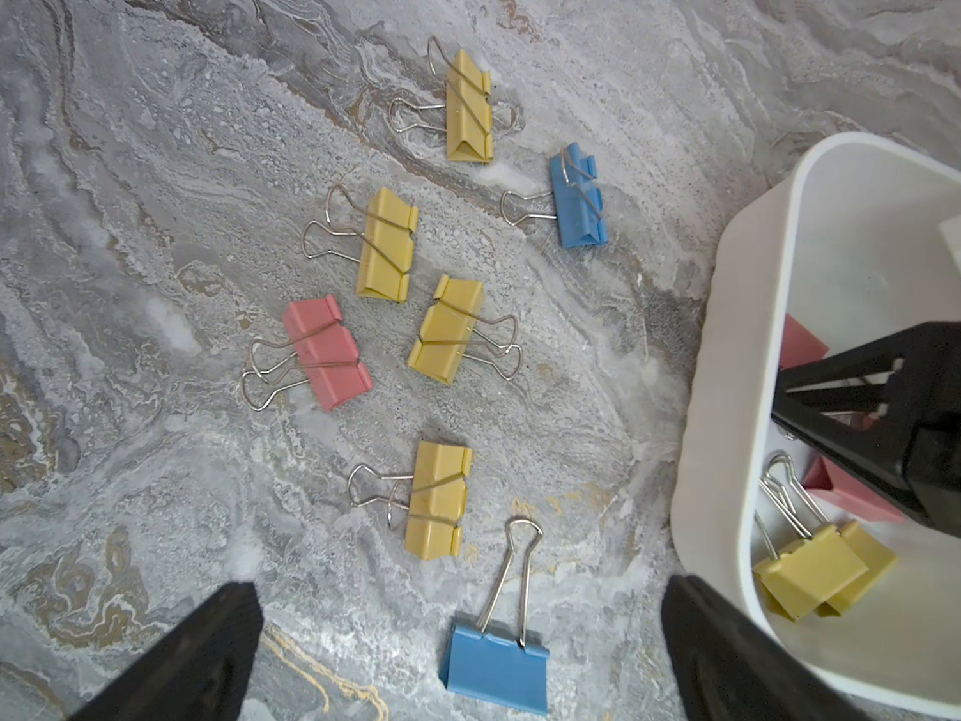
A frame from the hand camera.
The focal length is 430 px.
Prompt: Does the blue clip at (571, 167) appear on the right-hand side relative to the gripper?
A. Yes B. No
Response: A.

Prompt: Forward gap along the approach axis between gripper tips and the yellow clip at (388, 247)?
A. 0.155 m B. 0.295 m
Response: A.

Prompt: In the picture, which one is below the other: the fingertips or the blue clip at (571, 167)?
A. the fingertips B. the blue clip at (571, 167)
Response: A.

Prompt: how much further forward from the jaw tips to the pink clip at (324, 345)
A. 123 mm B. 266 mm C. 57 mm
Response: A.

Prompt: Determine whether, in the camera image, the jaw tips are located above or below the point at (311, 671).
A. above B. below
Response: A.

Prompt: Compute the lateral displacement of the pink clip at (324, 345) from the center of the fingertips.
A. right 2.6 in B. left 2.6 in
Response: B.

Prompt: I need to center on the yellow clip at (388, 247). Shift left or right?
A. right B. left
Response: B.

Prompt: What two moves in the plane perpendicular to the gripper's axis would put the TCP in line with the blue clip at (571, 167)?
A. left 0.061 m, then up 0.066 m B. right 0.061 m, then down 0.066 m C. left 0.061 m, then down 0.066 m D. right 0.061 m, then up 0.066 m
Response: D.

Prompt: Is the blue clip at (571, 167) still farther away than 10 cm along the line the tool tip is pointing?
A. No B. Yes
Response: B.

